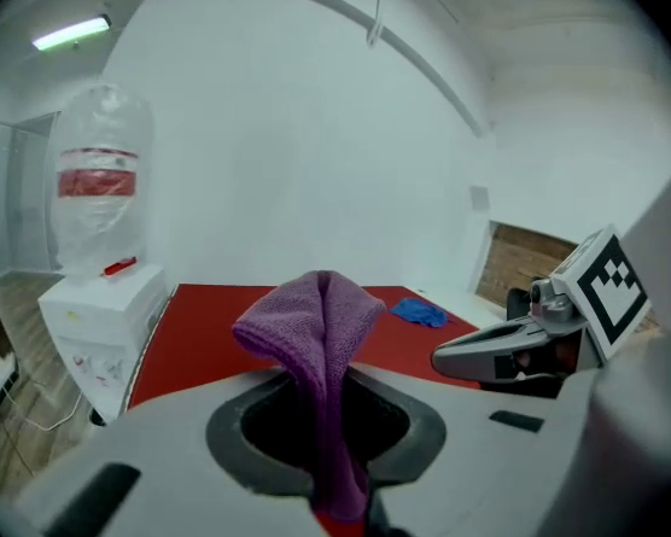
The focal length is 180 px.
The distance from the surface at 274,303 to the surface at 369,280 is 932 millimetres.
Of the surface at 385,231 and the surface at 429,293, nearest the camera position is the surface at 385,231.
In this image, the depth of the surface at 369,280 is roughly 1007 millimetres.
Of the surface at 457,348 and the surface at 175,292, the camera is farther from the surface at 175,292.
